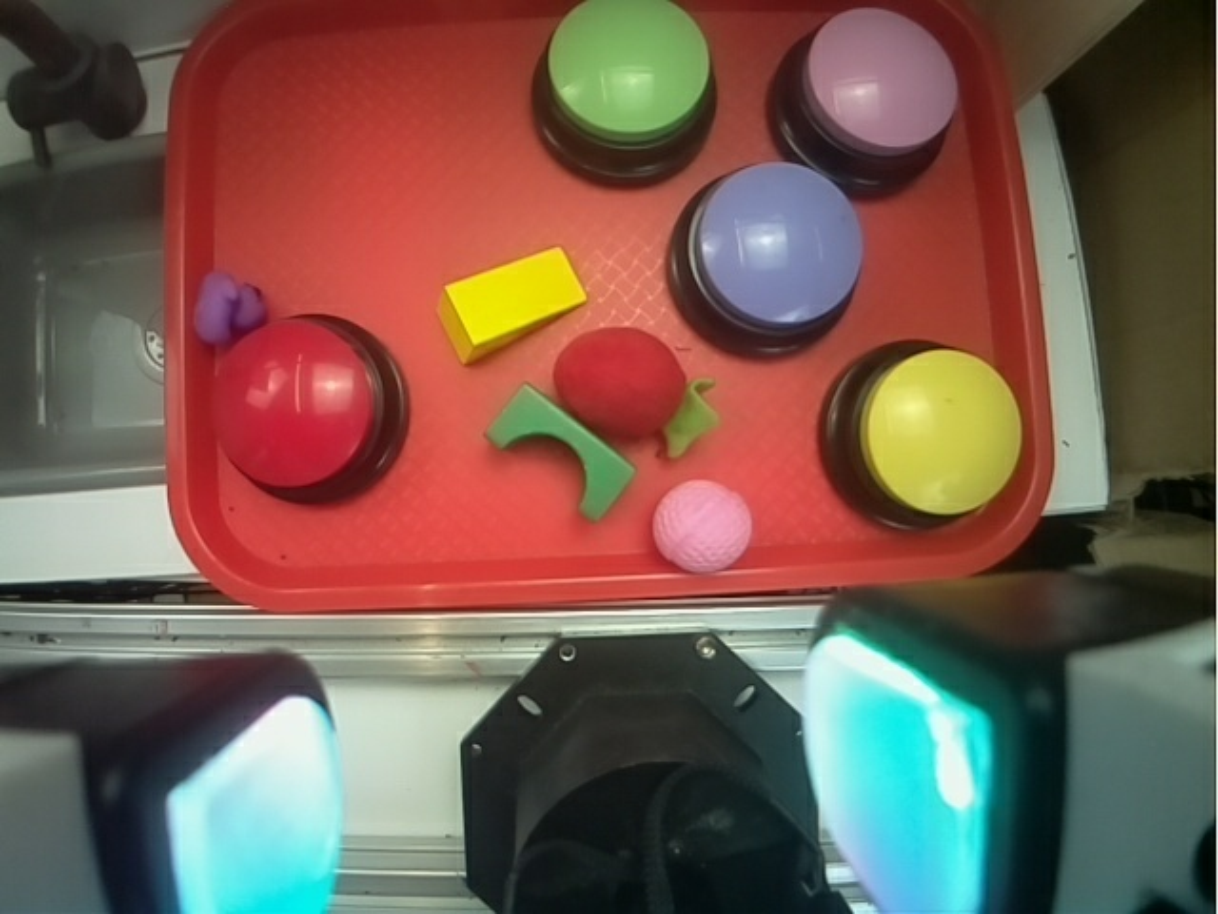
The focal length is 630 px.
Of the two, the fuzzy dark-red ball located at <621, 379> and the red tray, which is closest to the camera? fuzzy dark-red ball
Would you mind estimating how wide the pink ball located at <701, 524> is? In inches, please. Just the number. 1.6
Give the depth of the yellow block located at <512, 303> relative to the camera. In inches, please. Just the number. 11.0
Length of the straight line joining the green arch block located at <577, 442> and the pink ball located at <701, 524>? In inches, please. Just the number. 2.4
